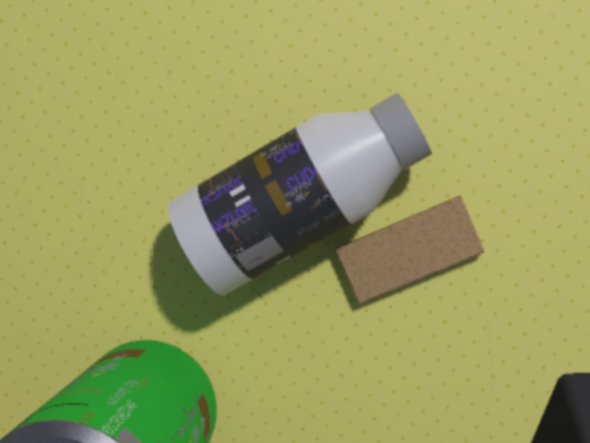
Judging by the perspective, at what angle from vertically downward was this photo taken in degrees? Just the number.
7
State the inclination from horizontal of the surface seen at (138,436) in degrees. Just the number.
90
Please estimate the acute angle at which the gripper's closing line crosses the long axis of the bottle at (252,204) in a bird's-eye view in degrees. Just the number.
29
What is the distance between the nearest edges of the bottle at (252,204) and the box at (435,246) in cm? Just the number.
1.2
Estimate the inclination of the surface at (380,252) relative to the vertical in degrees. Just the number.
90
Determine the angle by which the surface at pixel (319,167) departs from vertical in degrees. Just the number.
81
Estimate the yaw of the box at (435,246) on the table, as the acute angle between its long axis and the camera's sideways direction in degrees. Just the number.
24
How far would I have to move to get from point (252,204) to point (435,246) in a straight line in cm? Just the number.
8.9
